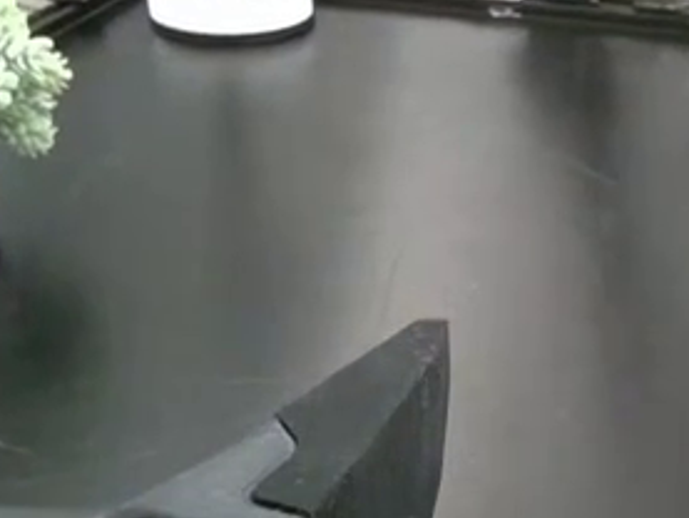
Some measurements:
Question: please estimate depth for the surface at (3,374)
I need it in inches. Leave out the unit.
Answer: 16

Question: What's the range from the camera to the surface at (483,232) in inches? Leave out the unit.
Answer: 20

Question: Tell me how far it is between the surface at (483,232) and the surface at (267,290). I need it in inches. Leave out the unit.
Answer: 5

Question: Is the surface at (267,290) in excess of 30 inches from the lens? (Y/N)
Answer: N

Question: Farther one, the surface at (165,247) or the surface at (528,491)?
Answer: surface at (165,247)

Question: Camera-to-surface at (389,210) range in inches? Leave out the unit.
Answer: 21

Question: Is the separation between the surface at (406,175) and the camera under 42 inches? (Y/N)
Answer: Y

